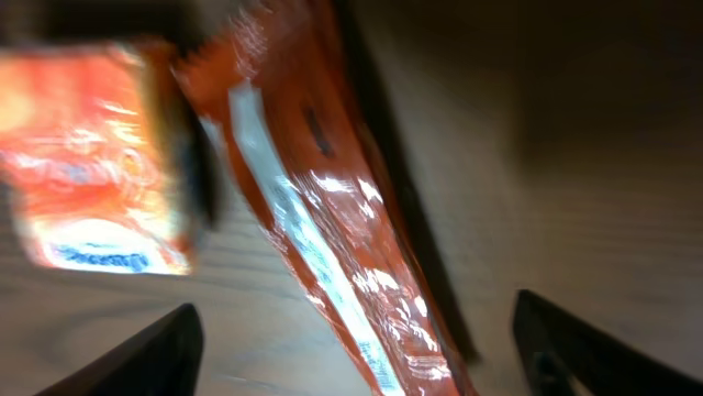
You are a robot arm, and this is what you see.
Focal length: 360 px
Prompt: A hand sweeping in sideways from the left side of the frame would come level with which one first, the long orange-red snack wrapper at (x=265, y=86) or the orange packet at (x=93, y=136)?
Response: the orange packet

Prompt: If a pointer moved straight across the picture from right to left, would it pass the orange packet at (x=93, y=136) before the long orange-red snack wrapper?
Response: no

